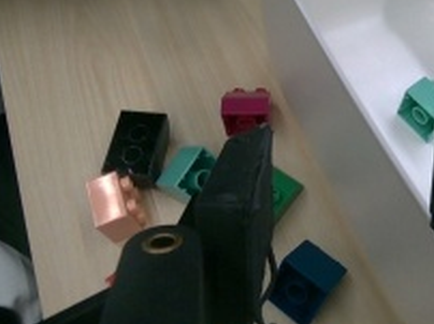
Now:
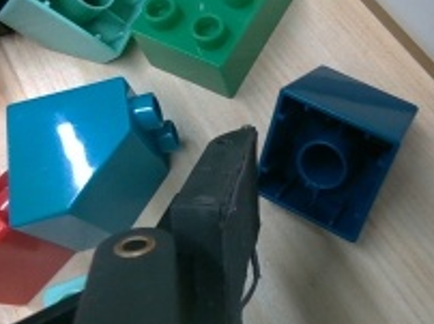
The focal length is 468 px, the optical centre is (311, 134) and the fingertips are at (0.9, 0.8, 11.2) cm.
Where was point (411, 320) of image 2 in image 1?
out of view
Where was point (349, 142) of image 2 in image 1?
[309, 285]
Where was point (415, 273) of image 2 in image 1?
out of view
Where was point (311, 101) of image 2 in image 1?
[294, 265]
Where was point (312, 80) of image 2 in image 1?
[299, 251]
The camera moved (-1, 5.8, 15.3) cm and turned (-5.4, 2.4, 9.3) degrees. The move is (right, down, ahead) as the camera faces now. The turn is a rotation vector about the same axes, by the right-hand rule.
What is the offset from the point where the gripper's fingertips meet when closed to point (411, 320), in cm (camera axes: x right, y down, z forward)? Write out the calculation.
Match in image 1: out of view, so can't triangulate
Depth by eye ≈ 12.0 cm
Right of the camera = (x - centre x) × depth / focal length = (411 - 311) × 12.0 / 468 = 2.6 cm
Down from the camera = (y - centre y) × depth / focal length = (320 - 134) × 12.0 / 468 = 4.8 cm
Offset = (right, down, depth) - fingertips = (2.6, 4.8, 12.0) - (0.9, 0.8, 11.2) = (1.7, 4.0, 0.8) cm
If I closed now, would that point be between the fingertips? no
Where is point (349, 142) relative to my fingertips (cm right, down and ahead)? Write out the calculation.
Match in image 1: (309, 285)
Lens distortion: small
Corrected for the turn = (309, 285) rotated by (5.4, -2.4, -9.3) degrees = (310, 238)
Parallax in y = 238 - 142 = 96 px
Pixels from centre = 238 - 134 = 104 px
Depth = (focal length × move down - pixels from centre × move ahead) / parallax = (468 × 5.8 - 104 × 15.3) / 96 = (2714.4 - 1591.2) / 96 = 1123.2 / 96 = 11.7 cm
Right of the camera = (x - centre x) × depth / focal length = (349 - 311) × 11.7 / 468 = 0.9 cm
Down from the camera = (y - centre y) × depth / focal length = (142 - 134) × 11.7 / 468 = 0.2 cm
Offset = (right, down, depth) - fingertips = (0.9, 0.2, 11.7) - (0.9, 0.8, 11.2) = (0.0, -0.6, 0.5) cm
If I closed now, would that point be between the fingertips? maybe
